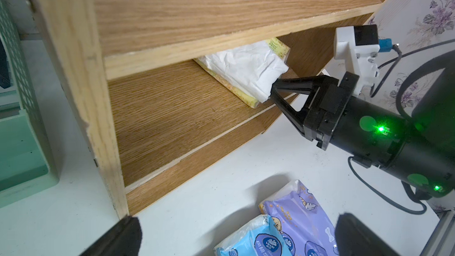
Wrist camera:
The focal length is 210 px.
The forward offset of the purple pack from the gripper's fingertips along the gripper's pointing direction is 16.6 cm.
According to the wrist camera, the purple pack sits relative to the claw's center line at 23.9 cm down.
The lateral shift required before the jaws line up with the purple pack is 10.9 cm right.
